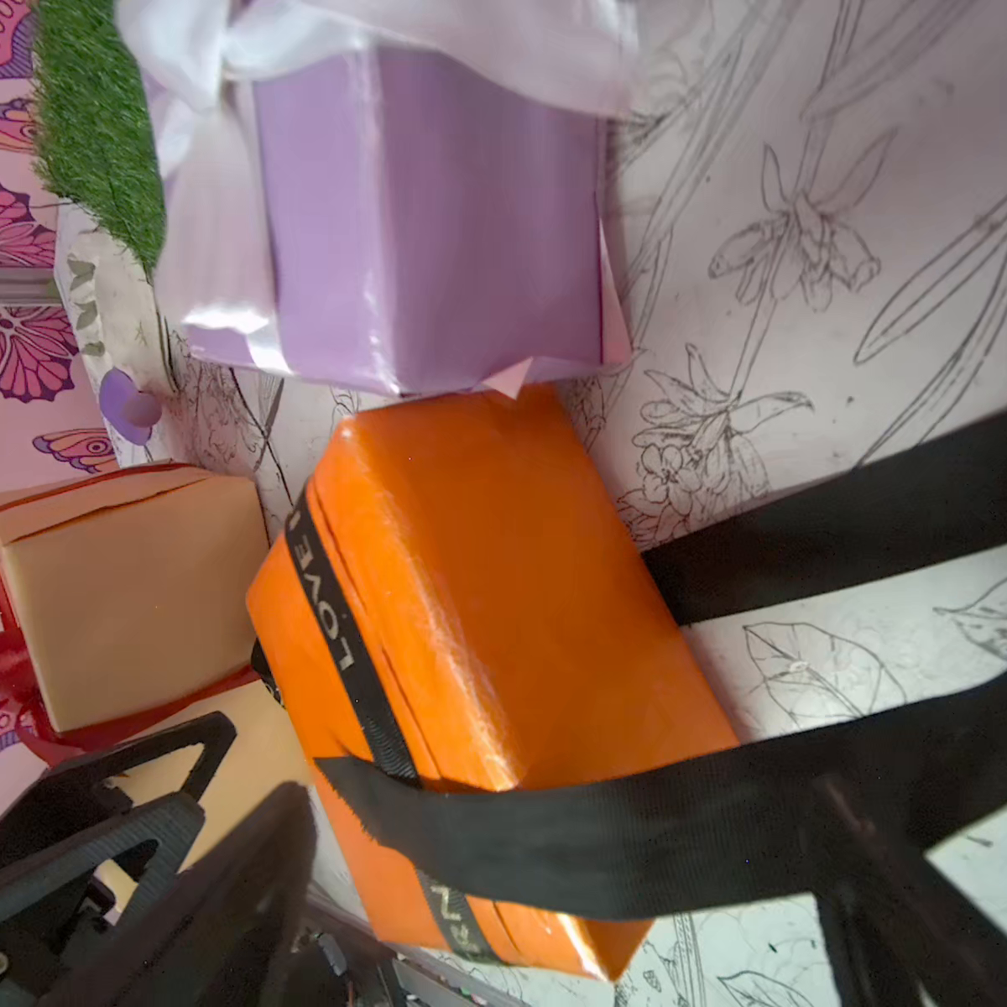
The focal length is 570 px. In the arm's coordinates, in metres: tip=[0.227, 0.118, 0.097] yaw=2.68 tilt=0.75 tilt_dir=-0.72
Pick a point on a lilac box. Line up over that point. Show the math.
Lilac box: pixel (429, 220)
Spot straight below the gripper: (778, 611)
Error right in the picture ≈ -0.060 m
Error up in the picture ≈ 0.094 m
Picture right, in the arm's axes = (cos(yaw), sin(yaw)) = (cos(2.68), sin(2.68)) = (-0.895, 0.445)
Picture up, in the arm's axes = (-sin(yaw), cos(yaw)) = (-0.445, -0.895)
Move = error right · picture right + error up · picture up = -0.060 · (-0.895, 0.445) + 0.094 · (-0.445, -0.895) = (0.012, -0.111) m
New position = tip + move = (0.227, 0.118) + (0.012, -0.111) = (0.239, 0.007) m
Length of the move = √(0.012² + (-0.111)²) = 0.112 m
Lined up to begin with (within 0.02 m)? 0.112 ≥ 0.02, so no
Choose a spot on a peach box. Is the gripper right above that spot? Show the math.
Peach box: pixel (131, 602)
Spot straight below the gripper: (778, 611)
Error right in the picture ≈ -0.350 m
Error up in the picture ≈ -0.084 m
Picture right, in the arm's axes = (cos(yaw), sin(yaw)) = (cos(2.68), sin(2.68)) = (-0.895, 0.445)
Picture up, in the arm's axes = (-sin(yaw), cos(yaw)) = (-0.445, -0.895)
Move = error right · picture right + error up · picture up = -0.350 · (-0.895, 0.445) + (-0.084) · (-0.445, -0.895) = (0.351, -0.081) m
New position = tip + move = (0.227, 0.118) + (0.351, -0.081) = (0.578, 0.037) m
Length of the move = √(0.351² + (-0.081)²) = 0.360 m
Lined up (within 0.02 m)? 0.360 ≥ 0.02, so no
